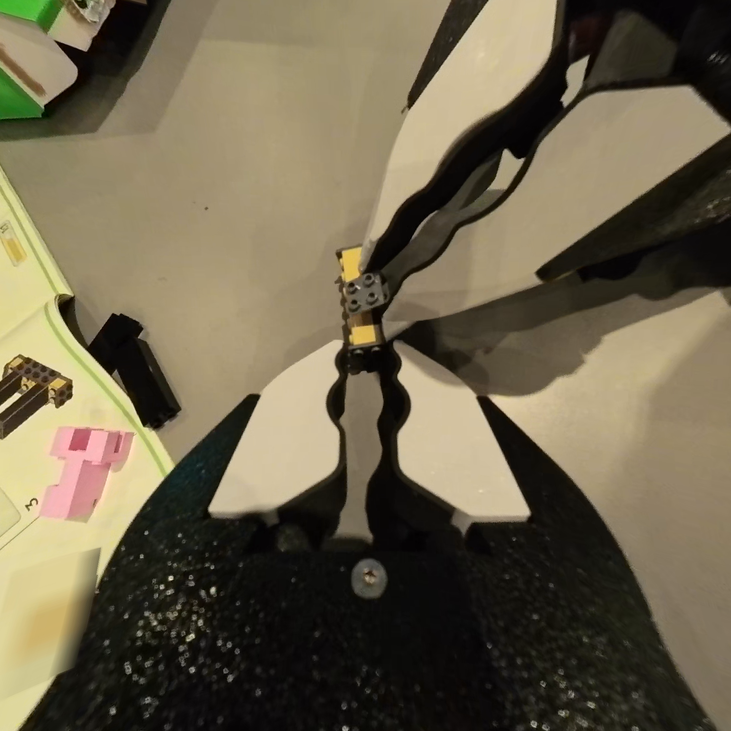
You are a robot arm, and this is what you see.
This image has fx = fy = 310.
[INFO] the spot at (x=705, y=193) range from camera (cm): 6.3
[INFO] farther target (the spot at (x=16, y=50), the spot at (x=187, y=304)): spot at (x=16, y=50)
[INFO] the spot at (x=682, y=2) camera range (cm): 6.5
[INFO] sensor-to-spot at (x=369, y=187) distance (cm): 17.8
